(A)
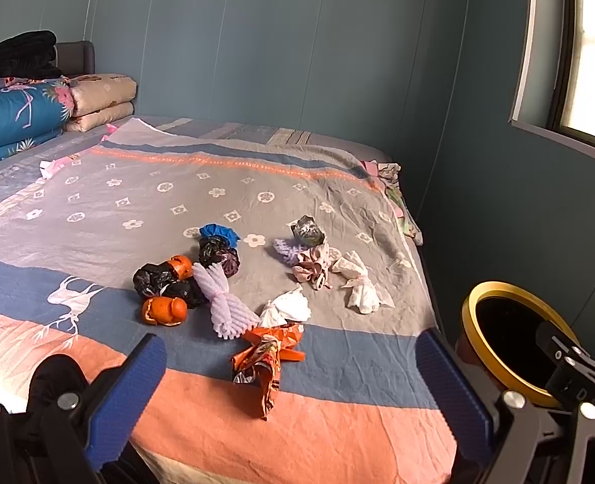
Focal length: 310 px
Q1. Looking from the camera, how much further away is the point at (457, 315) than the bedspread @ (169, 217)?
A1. Approximately 16.4 inches.

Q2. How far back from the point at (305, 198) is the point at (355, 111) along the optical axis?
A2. Approximately 36.6 inches.

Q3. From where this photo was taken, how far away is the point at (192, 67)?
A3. Approximately 69.3 inches.

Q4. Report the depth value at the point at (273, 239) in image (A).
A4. Approximately 26.2 inches.

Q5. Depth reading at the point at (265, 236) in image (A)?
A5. Approximately 26.6 inches.

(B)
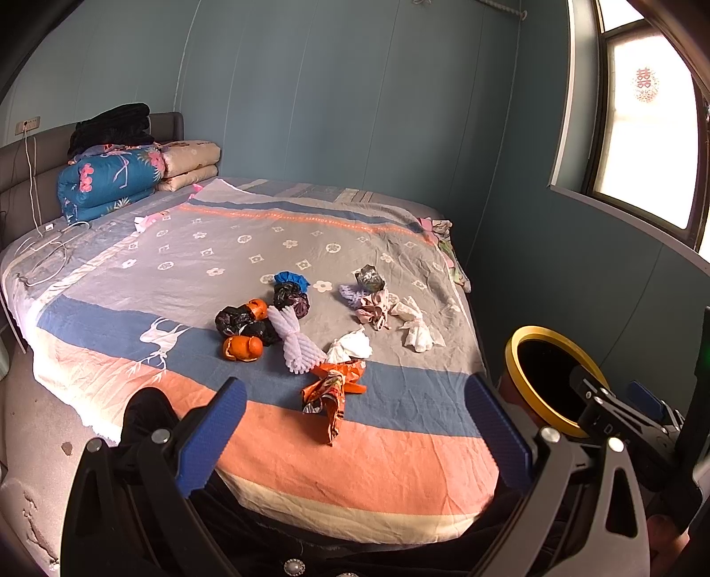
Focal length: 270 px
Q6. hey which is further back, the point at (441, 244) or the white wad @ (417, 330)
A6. The point at (441, 244).

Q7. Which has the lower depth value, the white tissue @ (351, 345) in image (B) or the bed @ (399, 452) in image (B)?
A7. The bed.

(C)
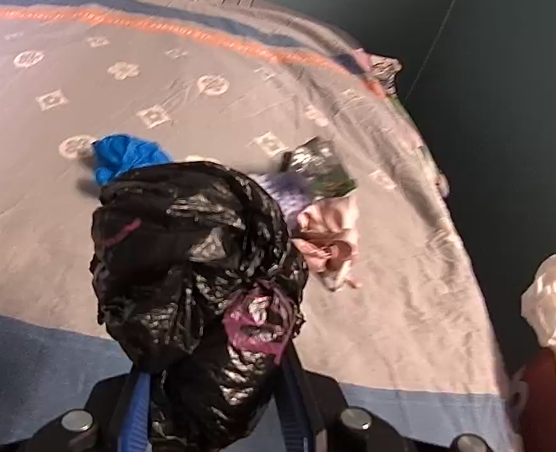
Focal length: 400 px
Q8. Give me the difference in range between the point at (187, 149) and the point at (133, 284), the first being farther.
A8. Approximately 13.5 inches.

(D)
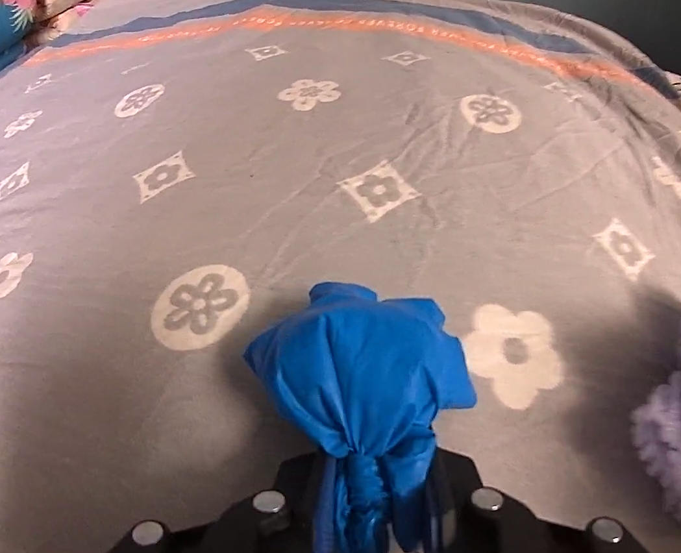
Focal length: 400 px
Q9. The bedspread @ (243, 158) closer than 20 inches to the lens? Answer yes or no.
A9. Yes.

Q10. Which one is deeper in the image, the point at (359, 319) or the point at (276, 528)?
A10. The point at (359, 319).

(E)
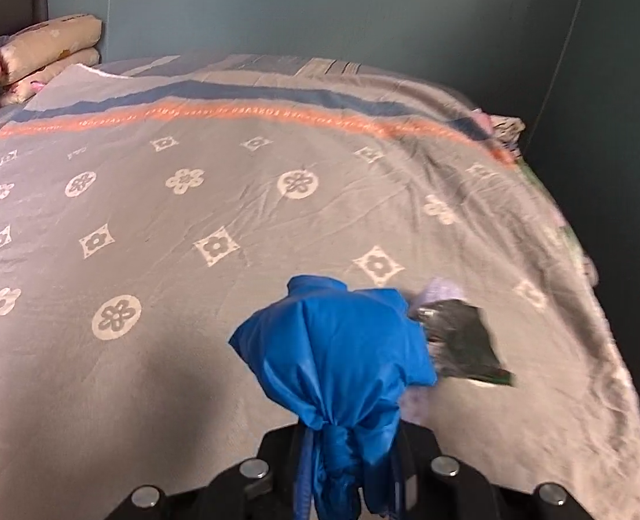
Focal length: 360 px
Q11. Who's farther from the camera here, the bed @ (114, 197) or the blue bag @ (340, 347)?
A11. The bed.

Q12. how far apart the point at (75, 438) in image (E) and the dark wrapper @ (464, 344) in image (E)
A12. Approximately 10.0 inches.

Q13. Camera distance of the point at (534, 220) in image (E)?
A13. Approximately 14.7 inches.

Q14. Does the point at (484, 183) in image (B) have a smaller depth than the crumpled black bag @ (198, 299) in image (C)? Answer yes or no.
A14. No.

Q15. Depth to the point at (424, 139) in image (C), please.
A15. Approximately 58.4 inches.

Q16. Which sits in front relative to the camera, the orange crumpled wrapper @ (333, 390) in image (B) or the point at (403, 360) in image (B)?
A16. The orange crumpled wrapper @ (333, 390) in image (B).

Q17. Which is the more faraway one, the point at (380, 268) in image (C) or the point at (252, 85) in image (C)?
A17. The point at (252, 85) in image (C).

